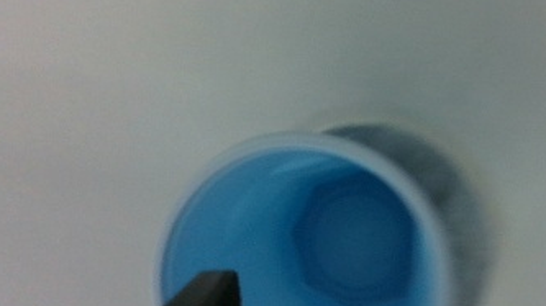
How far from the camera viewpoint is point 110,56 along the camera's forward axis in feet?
0.873

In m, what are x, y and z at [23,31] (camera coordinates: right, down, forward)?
(-0.086, -0.042, 0.271)

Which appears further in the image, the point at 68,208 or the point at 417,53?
the point at 68,208

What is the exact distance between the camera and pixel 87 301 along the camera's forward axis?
27.1 centimetres

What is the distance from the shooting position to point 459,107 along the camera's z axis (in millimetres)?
238

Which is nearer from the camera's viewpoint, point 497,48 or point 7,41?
point 497,48

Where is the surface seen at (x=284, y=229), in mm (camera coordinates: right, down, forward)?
(4, 26, 250)

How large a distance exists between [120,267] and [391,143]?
10.5 cm

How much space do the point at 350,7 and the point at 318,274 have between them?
90mm

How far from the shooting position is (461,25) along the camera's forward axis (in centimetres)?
23.6

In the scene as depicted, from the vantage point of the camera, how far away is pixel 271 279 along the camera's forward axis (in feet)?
0.803

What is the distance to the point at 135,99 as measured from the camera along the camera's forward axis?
265 millimetres

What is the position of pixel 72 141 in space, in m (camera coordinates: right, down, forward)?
(-0.070, -0.004, 0.272)

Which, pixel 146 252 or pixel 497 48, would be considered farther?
pixel 146 252

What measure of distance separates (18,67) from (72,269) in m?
0.073

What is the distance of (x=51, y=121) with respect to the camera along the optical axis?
0.896 feet

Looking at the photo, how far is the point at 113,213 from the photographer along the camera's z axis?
27.1 centimetres

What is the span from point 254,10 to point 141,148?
6.2cm

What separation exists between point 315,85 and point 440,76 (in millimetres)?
42

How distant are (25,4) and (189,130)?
0.070m

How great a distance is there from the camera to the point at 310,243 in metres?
0.250
